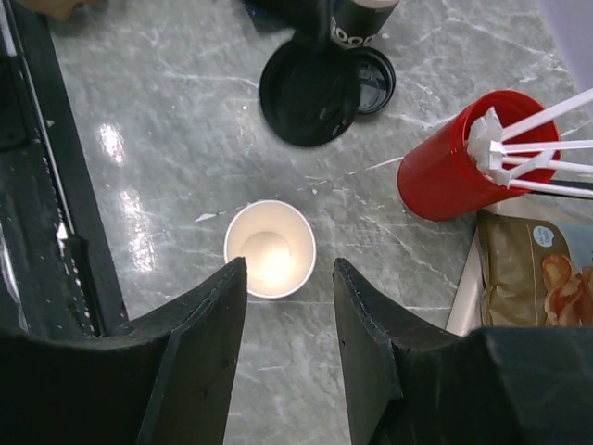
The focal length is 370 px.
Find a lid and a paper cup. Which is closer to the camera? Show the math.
Lid: pixel (309, 87), depth ≈ 31.1 cm
Paper cup: pixel (271, 234), depth ≈ 44.7 cm
Compare the depths: 31.1 < 44.7
Answer: lid
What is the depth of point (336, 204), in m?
0.47
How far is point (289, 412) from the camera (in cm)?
42.0
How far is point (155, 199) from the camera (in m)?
0.44
